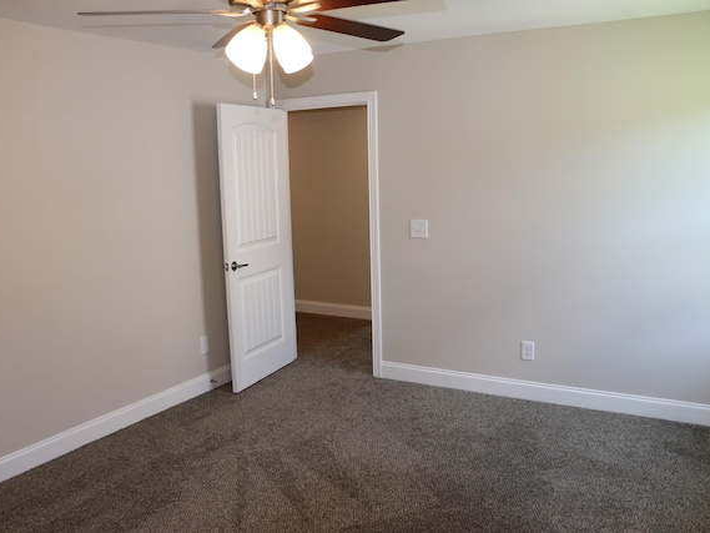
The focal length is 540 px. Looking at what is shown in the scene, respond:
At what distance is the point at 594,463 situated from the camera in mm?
2797

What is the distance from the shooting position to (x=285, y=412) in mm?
3512

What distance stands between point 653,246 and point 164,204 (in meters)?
3.05

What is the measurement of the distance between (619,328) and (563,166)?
107 centimetres

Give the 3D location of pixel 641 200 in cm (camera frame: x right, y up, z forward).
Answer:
(170, 39, 316)

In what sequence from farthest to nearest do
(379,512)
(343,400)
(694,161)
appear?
(343,400) > (694,161) > (379,512)

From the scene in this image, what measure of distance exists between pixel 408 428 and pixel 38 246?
2319 mm

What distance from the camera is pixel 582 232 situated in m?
3.33

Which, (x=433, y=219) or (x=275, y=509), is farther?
(x=433, y=219)

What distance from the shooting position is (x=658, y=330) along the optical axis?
323 cm

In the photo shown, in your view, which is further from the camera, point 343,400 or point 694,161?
point 343,400

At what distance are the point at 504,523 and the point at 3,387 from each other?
101 inches

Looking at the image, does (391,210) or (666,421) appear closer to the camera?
(666,421)

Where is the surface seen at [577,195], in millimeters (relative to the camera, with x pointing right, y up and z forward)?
(1377, 441, 3307)

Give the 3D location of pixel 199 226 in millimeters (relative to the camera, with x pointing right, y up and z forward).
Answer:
(-1093, 280, 3776)

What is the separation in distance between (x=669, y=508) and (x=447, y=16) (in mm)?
2685

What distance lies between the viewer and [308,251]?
19.8ft

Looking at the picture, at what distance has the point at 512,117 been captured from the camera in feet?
11.2

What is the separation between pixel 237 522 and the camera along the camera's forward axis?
7.94 feet

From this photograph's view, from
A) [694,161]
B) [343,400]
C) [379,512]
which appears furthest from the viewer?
[343,400]

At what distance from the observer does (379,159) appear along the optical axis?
3869 mm

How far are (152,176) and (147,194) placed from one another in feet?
0.39

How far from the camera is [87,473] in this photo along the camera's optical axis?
9.36 ft
